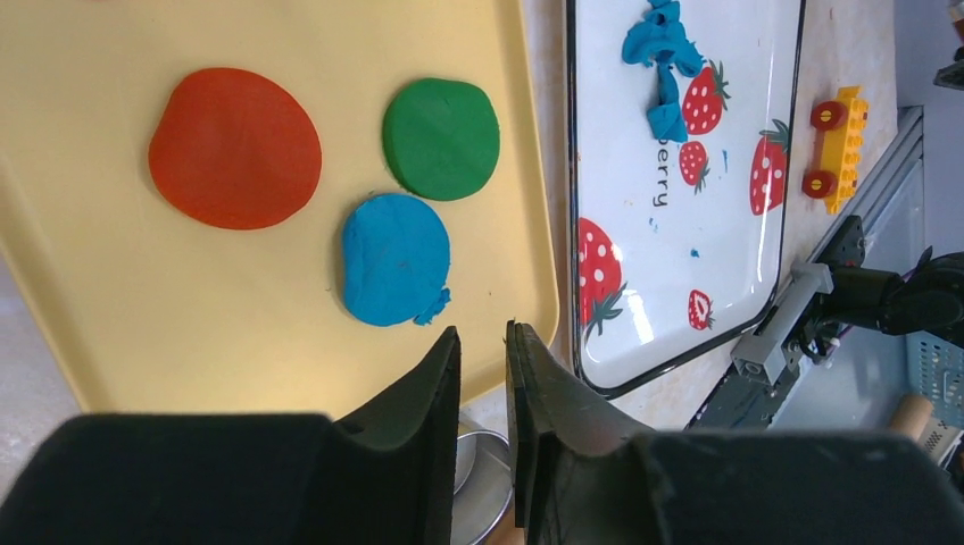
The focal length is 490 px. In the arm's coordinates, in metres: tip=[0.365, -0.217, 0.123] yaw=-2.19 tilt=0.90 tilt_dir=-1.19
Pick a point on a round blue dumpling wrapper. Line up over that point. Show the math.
Round blue dumpling wrapper: pixel (396, 249)
Where the gripper would land: (371, 287)
Gap right in the picture ≈ 0.013 m
Gap up in the picture ≈ 0.018 m
Picture right, in the arm's axes = (cos(yaw), sin(yaw)) = (cos(-2.19), sin(-2.19)) = (-0.580, -0.814)
Picture up, in the arm's axes = (-sin(yaw), cos(yaw)) = (0.814, -0.580)
Move = gap right × picture right + gap up × picture up = 0.013 × (-0.580, -0.814) + 0.018 × (0.814, -0.580) = (0.007, -0.021) m
Target = tip + move = (0.365, -0.217) + (0.007, -0.021) = (0.372, -0.238) m
Distance to move = √(0.007² + (-0.021)²) = 0.022 m
Lined up to begin with (within 0.02 m)? 0.022 ≥ 0.02, so no
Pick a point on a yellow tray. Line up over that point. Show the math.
Yellow tray: pixel (192, 317)
Where the gripper would land: (371, 287)
Gap right in the picture ≈ -0.073 m
Gap up in the picture ≈ -0.006 m
Picture right, in the arm's axes = (cos(yaw), sin(yaw)) = (cos(-2.19), sin(-2.19)) = (-0.580, -0.814)
Picture up, in the arm's axes = (-sin(yaw), cos(yaw)) = (0.814, -0.580)
Move = gap right × picture right + gap up × picture up = -0.073 × (-0.580, -0.814) + (-0.006) × (0.814, -0.580) = (0.037, 0.063) m
Target = tip + move = (0.365, -0.217) + (0.037, 0.063) = (0.402, -0.154) m
Distance to move = √(0.037² + 0.063²) = 0.073 m
Lined up to begin with (within 0.02 m)? 0.073 ≥ 0.02, so no
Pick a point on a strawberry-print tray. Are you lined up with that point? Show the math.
Strawberry-print tray: pixel (678, 203)
Where the gripper would land: (371, 287)
Gap right in the picture ≈ 0.243 m
Gap up in the picture ≈ 0.038 m
Picture right, in the arm's axes = (cos(yaw), sin(yaw)) = (cos(-2.19), sin(-2.19)) = (-0.580, -0.814)
Picture up, in the arm's axes = (-sin(yaw), cos(yaw)) = (0.814, -0.580)
Move = gap right × picture right + gap up × picture up = 0.243 × (-0.580, -0.814) + 0.038 × (0.814, -0.580) = (-0.110, -0.220) m
Target = tip + move = (0.365, -0.217) + (-0.110, -0.220) = (0.255, -0.437) m
Distance to move = √((-0.110)² + (-0.220)²) = 0.246 m
Lined up (within 0.02 m)? 0.246 ≥ 0.02, so no
